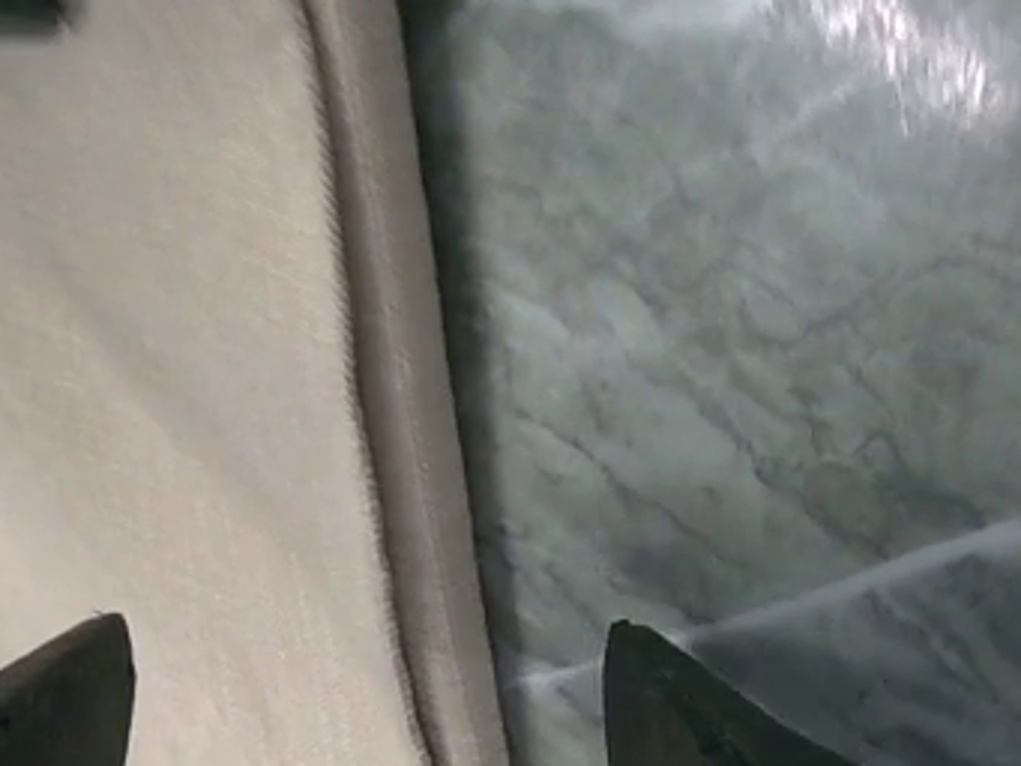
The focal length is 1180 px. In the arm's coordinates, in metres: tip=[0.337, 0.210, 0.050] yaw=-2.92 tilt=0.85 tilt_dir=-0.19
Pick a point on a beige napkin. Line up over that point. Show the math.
Beige napkin: at (130, 255)
Spot straight below the gripper: (537, 547)
Error right in the image ≈ -0.079 m
Error up in the image ≈ 0.026 m
Image right, in the arm's axes = (cos(yaw), sin(yaw)) = (cos(-2.92), sin(-2.92)) = (-0.976, -0.220)
Image up, in the arm's axes = (-sin(yaw), cos(yaw)) = (0.220, -0.976)
Move = error right · image right + error up · image up = -0.079 · (-0.976, -0.220) + 0.026 · (0.220, -0.976) = (0.083, -0.008) m
Target = tip + move = (0.337, 0.210) + (0.083, -0.008) = (0.420, 0.202) m
Distance to move = √(0.083² + (-0.008)²) = 0.083 m
Lined up to begin with (within 0.02 m)? 0.083 ≥ 0.02, so no
